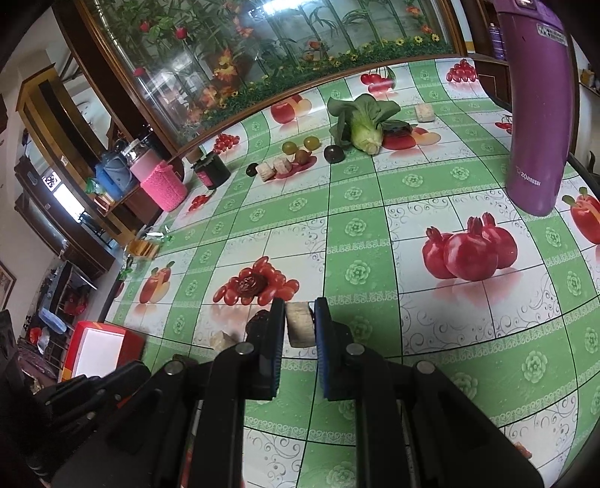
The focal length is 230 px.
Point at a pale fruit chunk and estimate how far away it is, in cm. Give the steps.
Position in the image: (299, 323)
Endpoints: (297, 301), (303, 348)
Size in pixels = √((303 − 297)² + (348 − 301)²) = 47 px
True size ≈ 2.5 cm
Depth = focal length × true size ÷ size in pixels = 230 × 2.5 ÷ 47 = 12.2 cm
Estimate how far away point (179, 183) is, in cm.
45.9
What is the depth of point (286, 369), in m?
0.151
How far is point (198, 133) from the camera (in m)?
1.196
